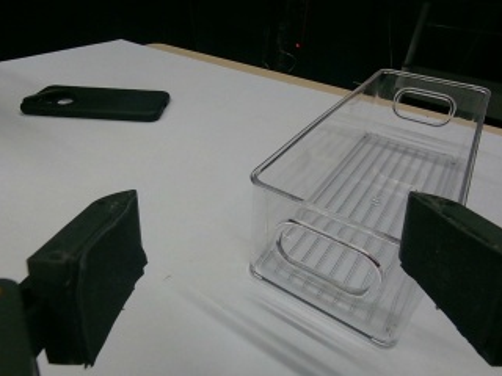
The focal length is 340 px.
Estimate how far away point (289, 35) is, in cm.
201.0
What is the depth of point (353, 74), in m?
1.906
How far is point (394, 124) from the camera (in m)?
0.379
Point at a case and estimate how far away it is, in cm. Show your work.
Pixel: (94, 102)
Edges: (24, 99), (165, 107)
Size in the image = sqrt((165 - 24)**2 + (107 - 99)**2) = 141 px
True size ~ 16.8 cm
Depth = focal length * true size / size in the image = 340 * 16.8 / 141 = 40.5 cm
